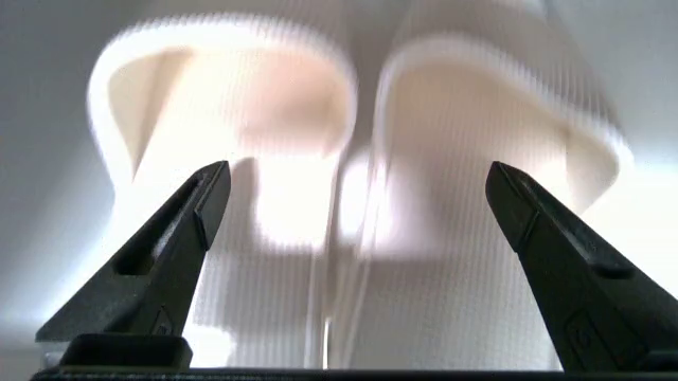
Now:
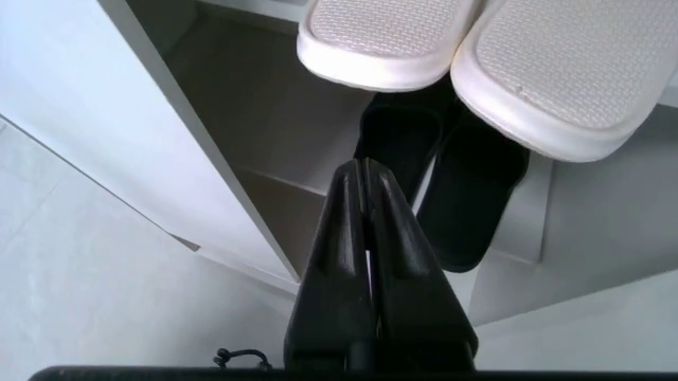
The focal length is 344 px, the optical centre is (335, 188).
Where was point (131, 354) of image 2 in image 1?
out of view
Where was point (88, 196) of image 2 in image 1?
out of view
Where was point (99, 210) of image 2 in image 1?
out of view
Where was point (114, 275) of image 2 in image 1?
out of view
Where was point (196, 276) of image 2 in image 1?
out of view
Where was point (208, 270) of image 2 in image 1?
out of view
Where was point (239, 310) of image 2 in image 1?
out of view
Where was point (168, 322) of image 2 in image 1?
out of view
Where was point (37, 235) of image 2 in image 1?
out of view
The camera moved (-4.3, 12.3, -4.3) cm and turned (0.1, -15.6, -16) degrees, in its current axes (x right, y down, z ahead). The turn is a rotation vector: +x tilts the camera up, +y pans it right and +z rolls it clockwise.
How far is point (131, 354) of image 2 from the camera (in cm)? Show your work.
Same point in image 1: out of view, so can't triangulate
Depth by eye ≈ 65.8 cm
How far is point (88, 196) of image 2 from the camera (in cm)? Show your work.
Same point in image 1: out of view, so can't triangulate
Depth by eye ≈ 83.1 cm
